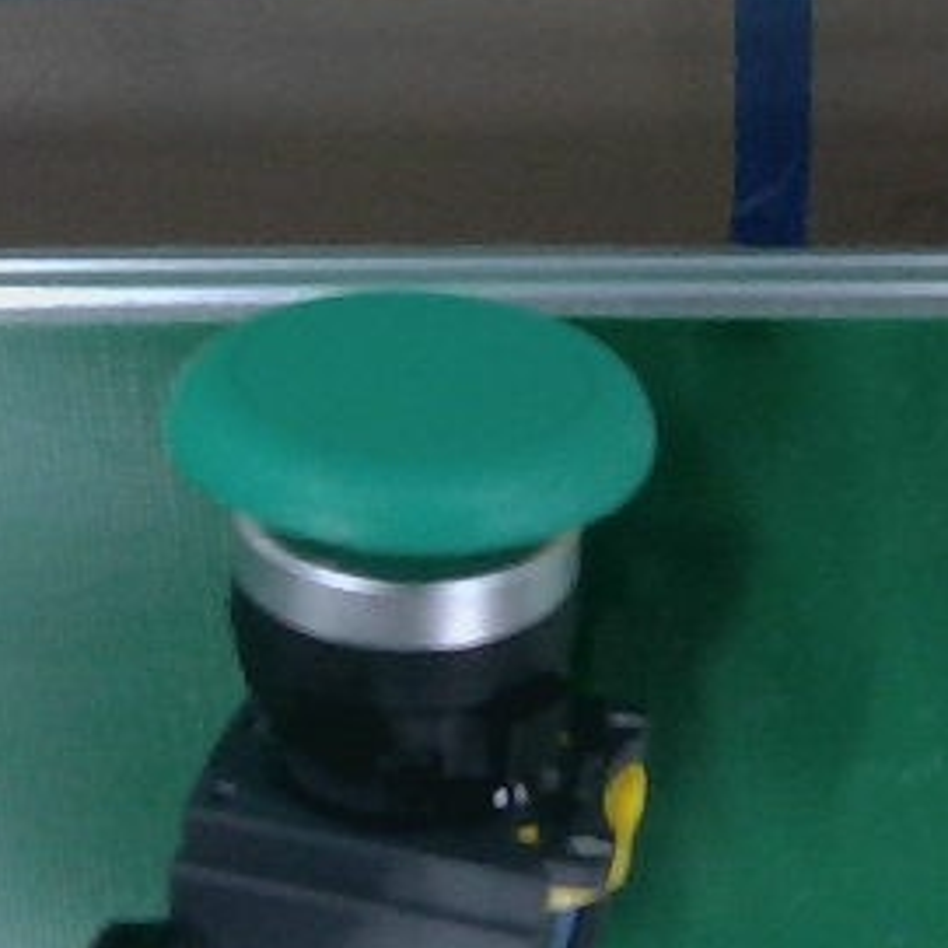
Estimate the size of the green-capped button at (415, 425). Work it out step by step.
Real span ≈ 3.9 cm
Endpoints: (166, 425), (652, 425)
Span in pixels = 652 - 166 = 486 px
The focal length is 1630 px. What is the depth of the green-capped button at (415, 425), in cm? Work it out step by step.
Depth = focal length × real span / span in pixels = 1630 × 3.9 / 486 = 13.1 cm
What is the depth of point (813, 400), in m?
0.150
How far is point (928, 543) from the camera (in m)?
0.154
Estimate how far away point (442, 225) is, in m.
0.218
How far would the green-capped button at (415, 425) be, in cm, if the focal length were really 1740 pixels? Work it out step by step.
Depth = focal length × real span / span in pixels = 1740 × 3.9 / 486 = 14.0 cm
